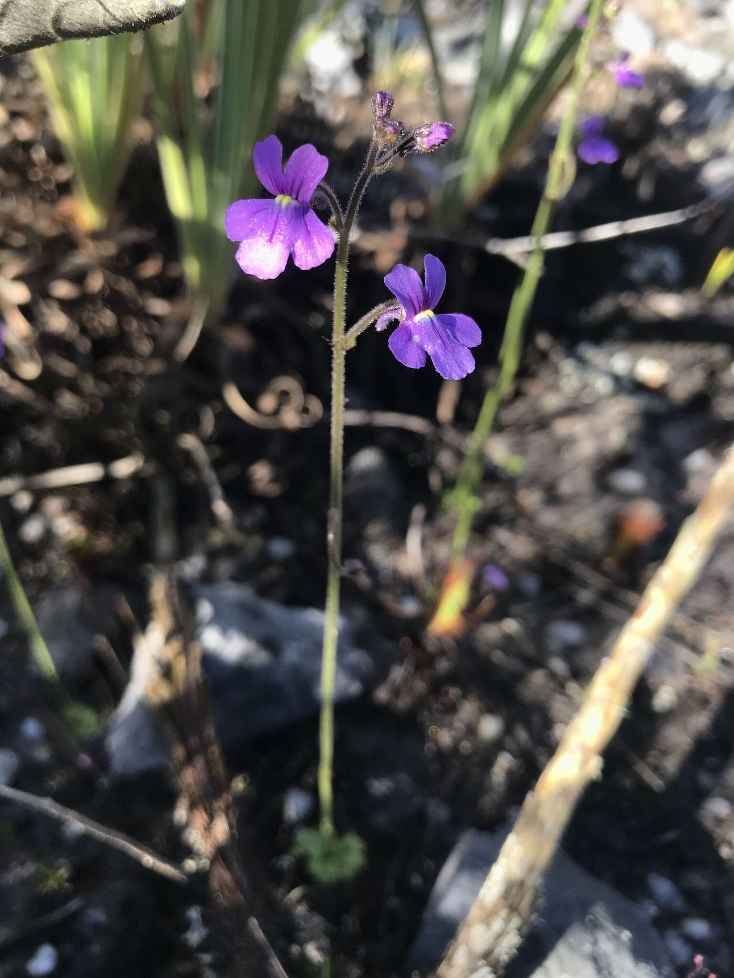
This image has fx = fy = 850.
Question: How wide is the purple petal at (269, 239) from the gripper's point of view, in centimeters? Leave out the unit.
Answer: 0.7

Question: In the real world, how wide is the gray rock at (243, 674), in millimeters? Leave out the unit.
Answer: 37

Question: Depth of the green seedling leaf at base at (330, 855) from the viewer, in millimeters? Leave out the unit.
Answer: 174

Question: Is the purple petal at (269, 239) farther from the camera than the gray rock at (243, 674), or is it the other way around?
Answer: gray rock

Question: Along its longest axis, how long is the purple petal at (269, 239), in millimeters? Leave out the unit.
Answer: 12

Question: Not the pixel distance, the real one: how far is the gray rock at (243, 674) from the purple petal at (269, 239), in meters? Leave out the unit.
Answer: 0.110

